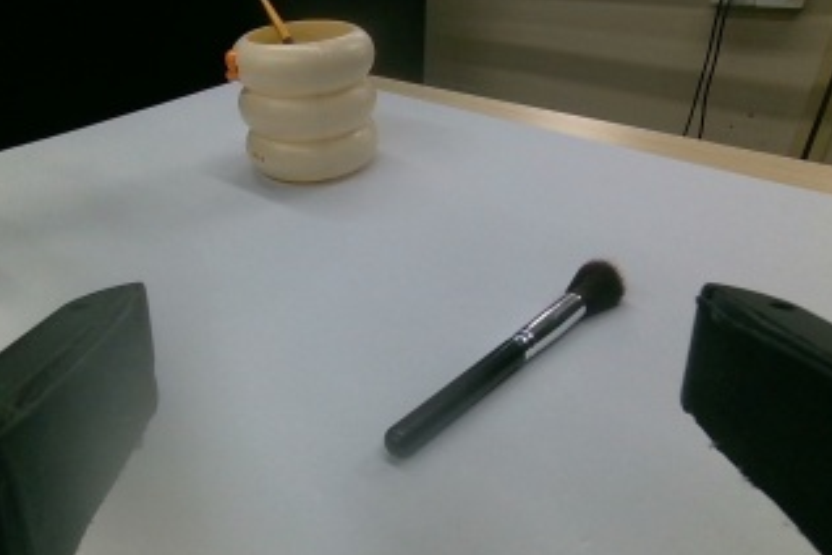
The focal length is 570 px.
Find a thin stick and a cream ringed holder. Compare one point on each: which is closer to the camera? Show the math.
Thin stick: pixel (273, 17), depth ≈ 42.3 cm
Cream ringed holder: pixel (312, 100), depth ≈ 38.3 cm
Depths: 38.3 < 42.3
Answer: cream ringed holder
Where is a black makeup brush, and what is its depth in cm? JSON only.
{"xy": [503, 357], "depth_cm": 24.1}
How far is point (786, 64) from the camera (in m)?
1.22
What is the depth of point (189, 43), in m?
1.00
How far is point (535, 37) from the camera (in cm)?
154.1
